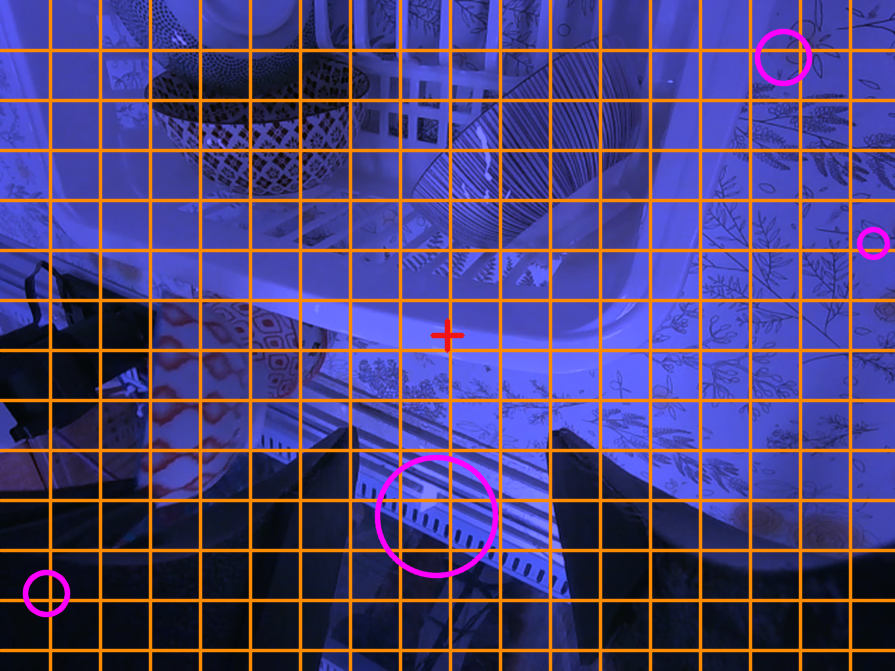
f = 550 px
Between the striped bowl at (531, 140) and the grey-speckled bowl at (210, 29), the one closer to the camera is the striped bowl.
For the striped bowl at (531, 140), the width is 0.05 m.
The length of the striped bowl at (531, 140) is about 0.10 m.
